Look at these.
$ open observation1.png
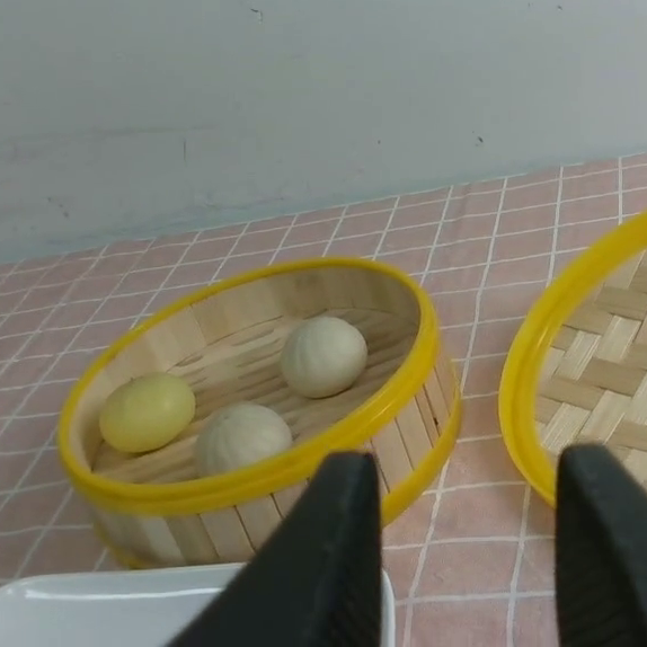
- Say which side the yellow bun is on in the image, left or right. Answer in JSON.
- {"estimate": "left"}
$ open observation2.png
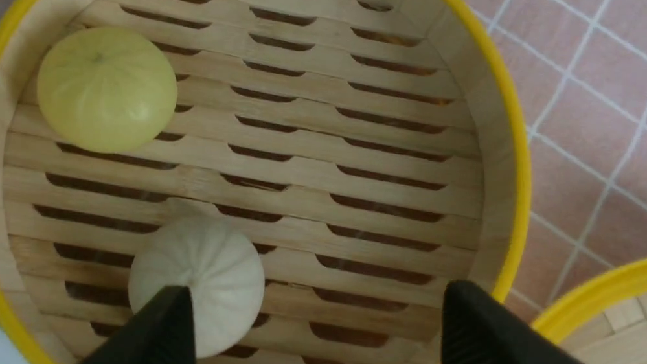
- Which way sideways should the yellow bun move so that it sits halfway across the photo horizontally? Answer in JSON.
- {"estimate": "right"}
